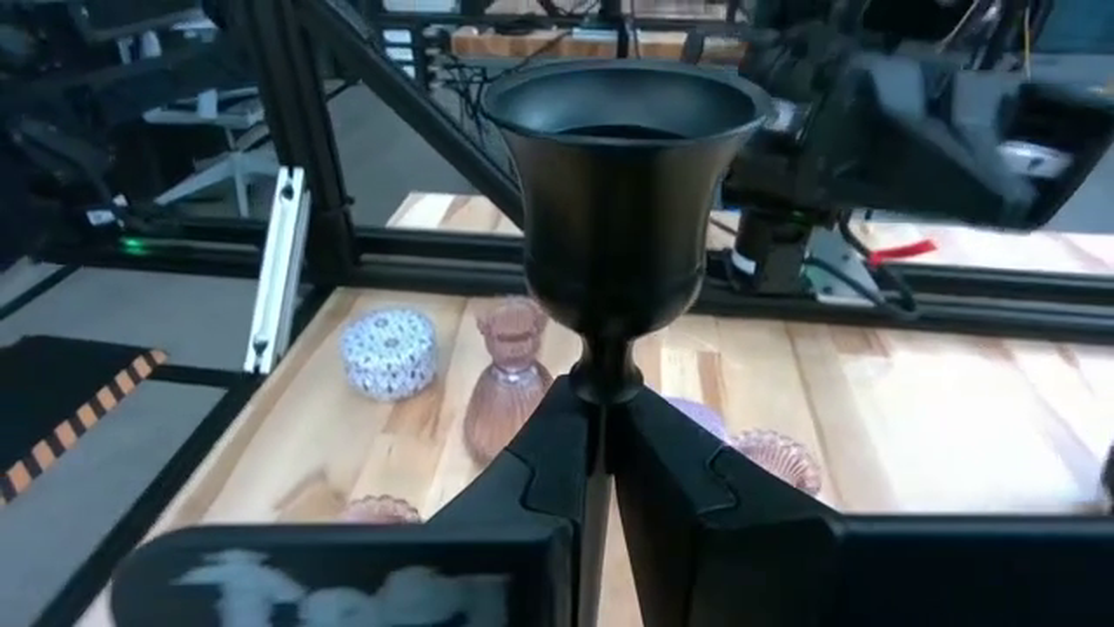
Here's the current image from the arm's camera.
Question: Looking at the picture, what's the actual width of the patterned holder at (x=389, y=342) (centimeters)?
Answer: My estimate is 5.8cm.

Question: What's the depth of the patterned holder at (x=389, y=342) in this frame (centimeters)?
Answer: 36.4cm, roughly.

